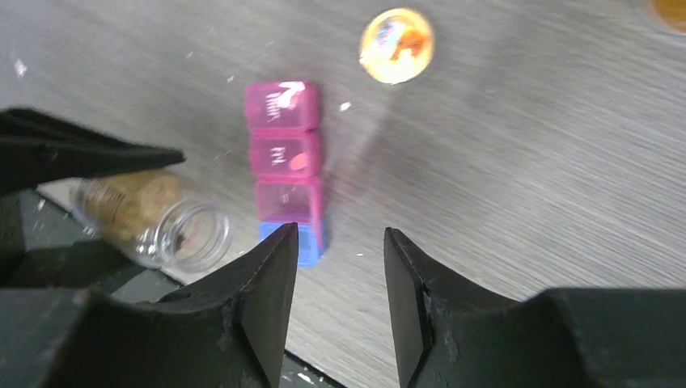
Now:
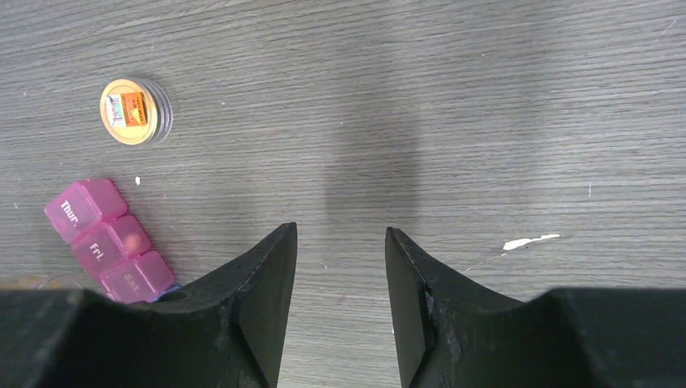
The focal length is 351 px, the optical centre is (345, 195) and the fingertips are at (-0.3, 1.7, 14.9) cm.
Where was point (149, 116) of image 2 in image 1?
[414, 61]
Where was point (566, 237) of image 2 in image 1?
out of view
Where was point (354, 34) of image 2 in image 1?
out of view
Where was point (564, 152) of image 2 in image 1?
out of view
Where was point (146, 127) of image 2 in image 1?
[399, 68]
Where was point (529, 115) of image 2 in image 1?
out of view
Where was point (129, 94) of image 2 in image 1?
[416, 34]
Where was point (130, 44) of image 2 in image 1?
out of view
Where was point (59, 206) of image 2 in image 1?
[265, 94]
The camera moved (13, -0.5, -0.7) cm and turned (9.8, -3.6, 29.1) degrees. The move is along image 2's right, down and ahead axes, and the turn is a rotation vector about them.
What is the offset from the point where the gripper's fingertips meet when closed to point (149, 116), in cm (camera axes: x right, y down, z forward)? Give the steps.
Match in image 1: (414, 61)
Lens distortion: small
Without the rotation = (414, 61) rotated by (-9.8, 3.6, -29.1) degrees = (375, 102)
Shift in x = 375 − 149 = 226 px
Pixels from centre = 375 − 345 = 30 px
Depth = (focal length × move right − pixels from centre × move ahead) ÷ shift = (351 × 13 − 30 × (-0.7)) ÷ 226 = (4563 − (-21)) ÷ 226 = 4584 ÷ 226 = 20.3 cm
Right of the camera = (x − centre x) × depth ÷ focal length = (149 − 345) × 20.3 ÷ 351 = -11.3 cm
Down from the camera = (y − centre y) × depth ÷ focal length = (116 − 195) × 20.3 ÷ 351 = -4.6 cm
From the fingertips = (right, down, depth) − fingertips = (-11.3, -4.6, 20.3) − (-0.3, 1.7, 14.9) = (-11.0, -6.3, 5.4) cm
Between the fingers? no
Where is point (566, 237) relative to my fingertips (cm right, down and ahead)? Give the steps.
Match in image 1: out of view, so can't triangulate
Depth ≈ 17.3 cm
Right of the camera = (x − centre x) × depth ÷ focal length = (566 − 345) × 17.3 ÷ 351 = 10.9 cm
Down from the camera = (y − centre y) × depth ÷ focal length = (237 − 195) × 17.3 ÷ 351 = 2.1 cm
From the fingertips = (right, down, depth) − fingertips = (10.9, 2.1, 17.3) − (-0.3, 1.7, 14.9) = (11.2, 0.4, 2.4) cm
Between the fingers? no
